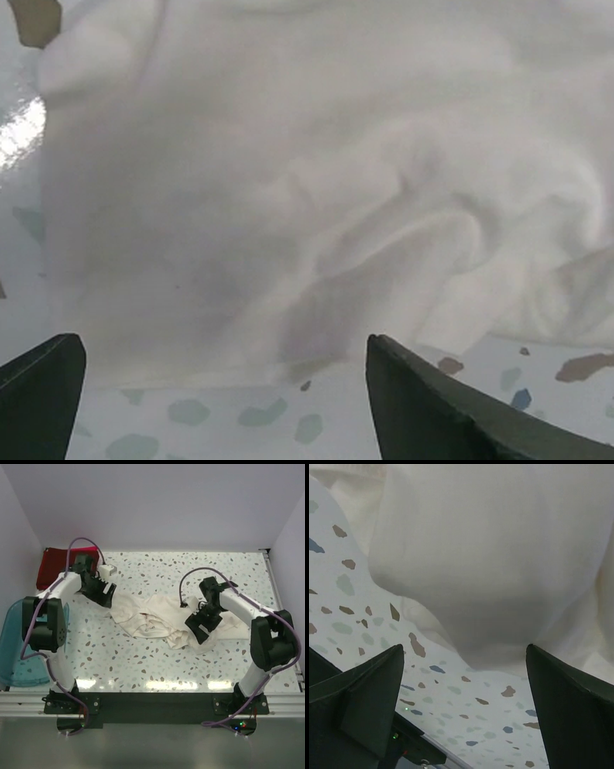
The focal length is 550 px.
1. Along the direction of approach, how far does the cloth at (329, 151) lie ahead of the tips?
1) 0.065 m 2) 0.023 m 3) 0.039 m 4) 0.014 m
1) 0.065 m
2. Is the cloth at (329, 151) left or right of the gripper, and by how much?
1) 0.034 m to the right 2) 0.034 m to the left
1) 0.034 m to the right
